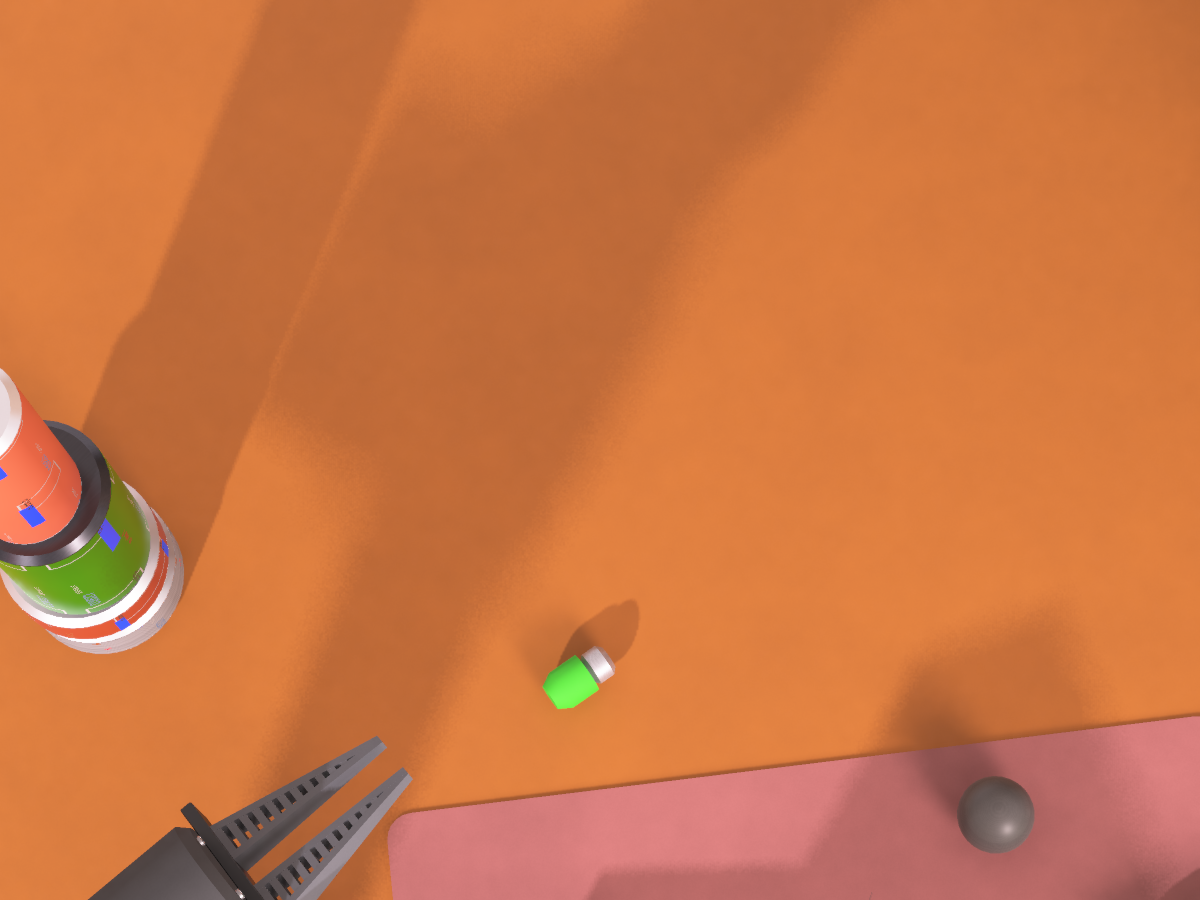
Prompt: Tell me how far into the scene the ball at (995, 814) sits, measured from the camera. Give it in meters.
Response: Roughly 1.51 metres.

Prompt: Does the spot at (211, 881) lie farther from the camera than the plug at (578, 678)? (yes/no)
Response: No

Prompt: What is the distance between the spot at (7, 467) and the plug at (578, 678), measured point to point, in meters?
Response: Around 0.37 metres, point to point.

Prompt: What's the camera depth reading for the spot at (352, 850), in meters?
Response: The spot at (352, 850) sits about 1.27 metres away.

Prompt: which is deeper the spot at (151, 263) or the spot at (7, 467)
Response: The spot at (151, 263) is further.

